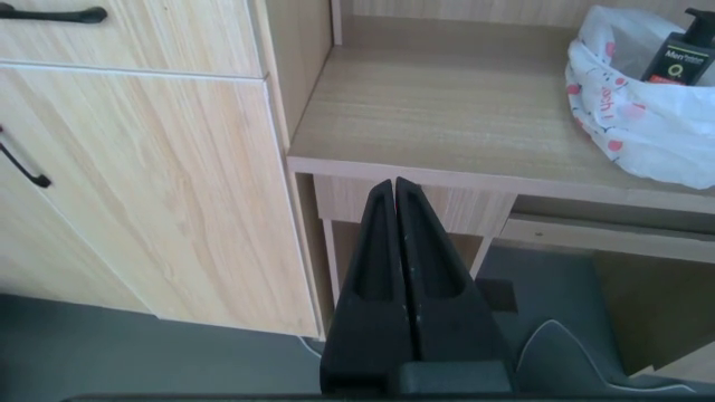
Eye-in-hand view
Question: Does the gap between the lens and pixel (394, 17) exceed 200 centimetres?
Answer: no

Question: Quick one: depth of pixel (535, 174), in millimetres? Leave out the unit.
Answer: 460

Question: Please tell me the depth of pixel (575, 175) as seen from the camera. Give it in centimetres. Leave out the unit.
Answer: 46.0

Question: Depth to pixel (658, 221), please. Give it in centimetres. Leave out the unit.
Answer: 52.7

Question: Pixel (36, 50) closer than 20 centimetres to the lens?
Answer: no

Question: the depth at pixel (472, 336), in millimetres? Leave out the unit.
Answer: 68

